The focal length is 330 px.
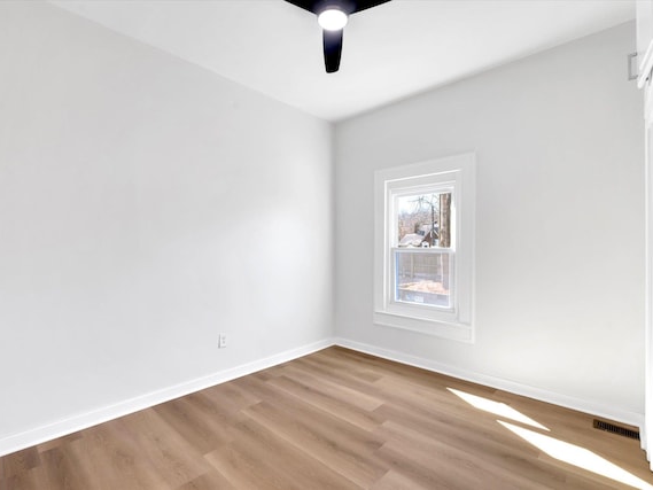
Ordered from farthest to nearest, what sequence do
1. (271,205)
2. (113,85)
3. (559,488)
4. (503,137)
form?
(271,205) → (503,137) → (113,85) → (559,488)

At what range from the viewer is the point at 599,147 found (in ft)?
7.69

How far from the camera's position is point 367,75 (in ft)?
9.46

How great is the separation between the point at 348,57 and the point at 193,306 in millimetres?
2345

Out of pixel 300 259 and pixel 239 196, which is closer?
pixel 239 196

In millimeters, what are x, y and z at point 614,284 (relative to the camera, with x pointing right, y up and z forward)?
(1949, -265, 2310)

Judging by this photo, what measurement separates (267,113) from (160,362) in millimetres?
2420

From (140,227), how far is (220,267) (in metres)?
0.73

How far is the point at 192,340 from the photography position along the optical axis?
2.67 m

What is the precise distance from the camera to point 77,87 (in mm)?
2088

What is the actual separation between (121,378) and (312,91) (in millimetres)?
2876

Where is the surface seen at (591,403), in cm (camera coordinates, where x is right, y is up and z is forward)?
(186, -112, 240)

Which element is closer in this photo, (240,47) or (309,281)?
(240,47)

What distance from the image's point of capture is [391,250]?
11.8ft

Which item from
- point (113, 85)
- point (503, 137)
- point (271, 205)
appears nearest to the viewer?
point (113, 85)

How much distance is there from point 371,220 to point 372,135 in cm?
92

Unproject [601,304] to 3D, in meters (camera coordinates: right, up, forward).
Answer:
(1.90, -0.41, 2.36)

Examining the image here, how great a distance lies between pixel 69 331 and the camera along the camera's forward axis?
6.76 feet

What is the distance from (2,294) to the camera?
1.83m

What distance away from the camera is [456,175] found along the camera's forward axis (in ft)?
10.0

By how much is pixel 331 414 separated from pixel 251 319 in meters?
1.18

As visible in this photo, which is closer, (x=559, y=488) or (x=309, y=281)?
(x=559, y=488)

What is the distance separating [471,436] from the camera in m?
2.09
